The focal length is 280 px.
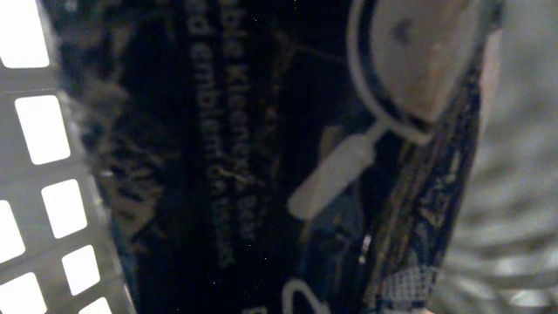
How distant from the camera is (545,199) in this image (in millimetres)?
163

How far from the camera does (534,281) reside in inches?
7.04

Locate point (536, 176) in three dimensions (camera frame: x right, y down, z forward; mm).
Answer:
(148, 11, 162)

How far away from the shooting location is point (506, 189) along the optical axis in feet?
0.565

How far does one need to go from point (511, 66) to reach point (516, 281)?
0.138m

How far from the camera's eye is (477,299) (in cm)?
19.9

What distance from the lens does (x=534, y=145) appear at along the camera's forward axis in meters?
0.158

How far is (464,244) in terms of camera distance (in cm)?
19.5

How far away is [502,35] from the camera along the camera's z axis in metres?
0.151

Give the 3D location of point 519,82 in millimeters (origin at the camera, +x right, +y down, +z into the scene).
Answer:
(131, -41, 153)

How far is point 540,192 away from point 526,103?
53 millimetres

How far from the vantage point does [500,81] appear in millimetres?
158

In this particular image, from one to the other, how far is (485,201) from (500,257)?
4.1 centimetres

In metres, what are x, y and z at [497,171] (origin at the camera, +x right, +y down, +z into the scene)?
(0.133, 0.009, 0.172)

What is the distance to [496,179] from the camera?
0.568 ft
